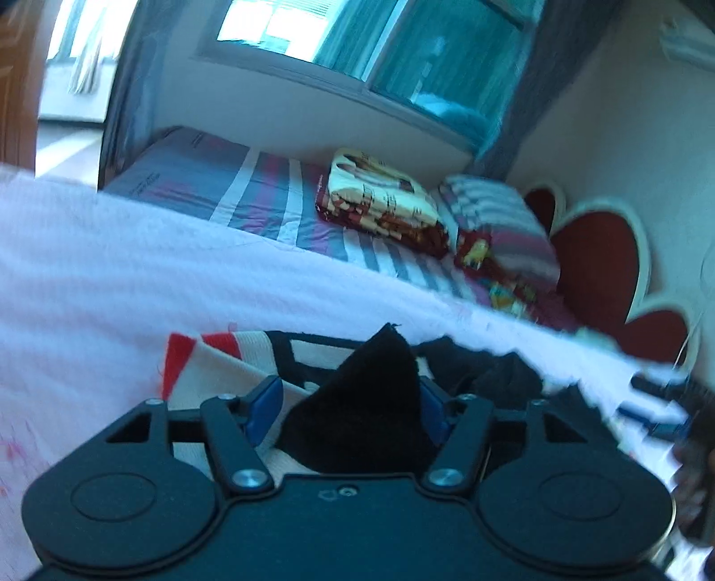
In this photo, does the striped sheet at (268,196) lie less than 600 millimetres from the point the shot was taken from? Answer yes or no.
no
What's the distance between the surface at (79,371) and the striped sheet at (268,196)? Reply in plain English.
roughly 1021 millimetres
Guess how far the surface at (468,275) is from the lens. Reply in plain English.
It's about 1203 millimetres away.
Estimate how far from the lens the surface at (424,305) is. Reply in plain English.
Around 345 millimetres.
How do the surface at (298,141) and the surface at (79,371) compare, which is closer to the camera? Reply in plain English.
That's the surface at (79,371).
Between the surface at (223,156) and the surface at (192,238), which is further from where the shot was taken? Reply in plain English.
The surface at (223,156) is the farther one.
